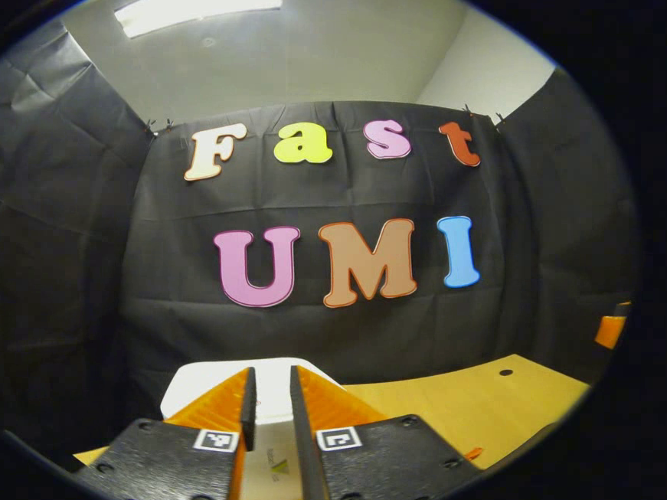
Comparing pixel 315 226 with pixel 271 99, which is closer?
pixel 315 226

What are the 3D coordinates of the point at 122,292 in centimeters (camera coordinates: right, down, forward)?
(-79.5, 19.2, 65.3)

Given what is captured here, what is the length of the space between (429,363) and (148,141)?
1.644m

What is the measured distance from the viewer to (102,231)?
52.8 cm

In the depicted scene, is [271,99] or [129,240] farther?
[271,99]

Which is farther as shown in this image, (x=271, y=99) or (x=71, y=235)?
(x=271, y=99)

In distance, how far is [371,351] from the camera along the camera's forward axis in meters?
0.744

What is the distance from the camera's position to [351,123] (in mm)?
914

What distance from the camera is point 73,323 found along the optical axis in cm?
34.0

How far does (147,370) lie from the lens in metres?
0.641

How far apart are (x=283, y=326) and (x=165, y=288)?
45.8cm

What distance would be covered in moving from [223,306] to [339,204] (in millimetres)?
550

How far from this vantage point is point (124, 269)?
67.5cm

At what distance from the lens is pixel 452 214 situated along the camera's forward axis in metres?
0.817

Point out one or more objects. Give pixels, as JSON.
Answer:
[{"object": "white garbage bin", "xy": [273, 410]}]

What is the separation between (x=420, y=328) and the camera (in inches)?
29.88

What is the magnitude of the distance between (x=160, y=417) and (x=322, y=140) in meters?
1.534

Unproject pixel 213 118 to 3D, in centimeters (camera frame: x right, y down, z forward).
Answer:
(-54.3, -75.1, 91.8)
